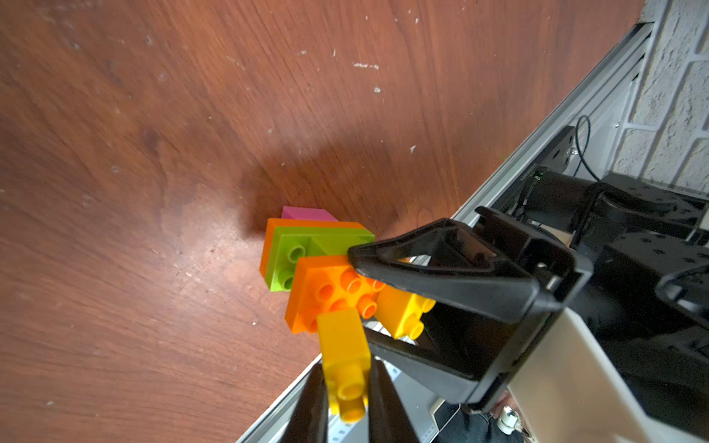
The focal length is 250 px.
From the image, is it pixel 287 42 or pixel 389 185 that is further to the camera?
pixel 389 185

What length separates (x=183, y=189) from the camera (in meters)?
0.126

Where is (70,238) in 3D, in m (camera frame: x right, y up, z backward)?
(-0.125, -0.004, -0.111)

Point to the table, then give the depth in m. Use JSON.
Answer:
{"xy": [153, 191], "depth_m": 0.120}

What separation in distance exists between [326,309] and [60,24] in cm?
13.8

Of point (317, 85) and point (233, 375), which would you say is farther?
point (233, 375)

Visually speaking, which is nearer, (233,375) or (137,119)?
(137,119)

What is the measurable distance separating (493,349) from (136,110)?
196 mm

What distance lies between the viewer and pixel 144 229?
12.4 cm

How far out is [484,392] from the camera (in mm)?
137

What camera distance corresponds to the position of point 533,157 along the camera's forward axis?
319 mm

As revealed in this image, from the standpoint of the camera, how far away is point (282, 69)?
129 millimetres

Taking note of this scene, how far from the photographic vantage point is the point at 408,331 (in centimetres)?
12.5

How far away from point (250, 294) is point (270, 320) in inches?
1.25

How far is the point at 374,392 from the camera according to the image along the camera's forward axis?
6.9 cm

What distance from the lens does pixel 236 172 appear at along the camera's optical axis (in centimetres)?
13.7

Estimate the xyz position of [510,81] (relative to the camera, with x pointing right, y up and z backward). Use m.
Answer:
(0.153, 0.131, -0.235)

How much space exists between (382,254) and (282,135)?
0.084 m
